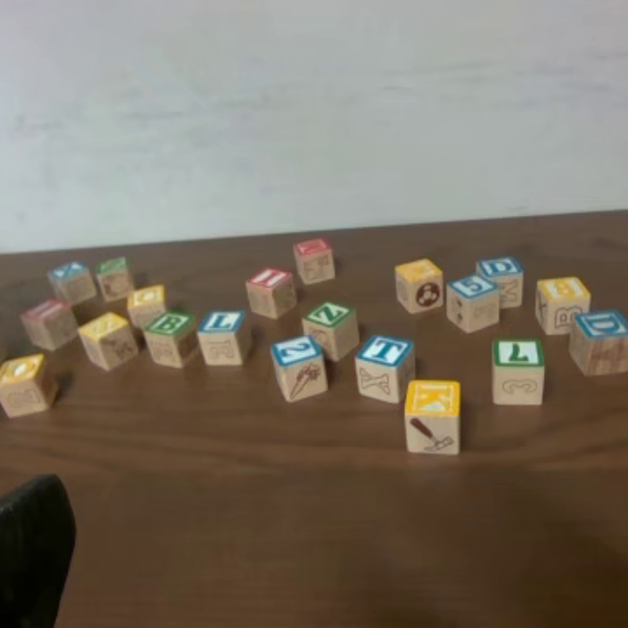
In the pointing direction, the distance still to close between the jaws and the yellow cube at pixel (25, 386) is 26.2 centimeters.
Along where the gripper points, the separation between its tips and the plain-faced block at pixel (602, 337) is 24.4 centimeters.
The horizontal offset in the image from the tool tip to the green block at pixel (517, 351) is 10.6 centimeters right.
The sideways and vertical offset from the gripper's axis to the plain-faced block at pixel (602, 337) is 16.1 centimeters right and 9.0 centimeters down.
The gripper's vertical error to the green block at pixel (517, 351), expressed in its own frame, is 9.6 centimeters down.
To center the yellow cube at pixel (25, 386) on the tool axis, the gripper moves 22.3 centimeters left and 13.9 centimeters down.
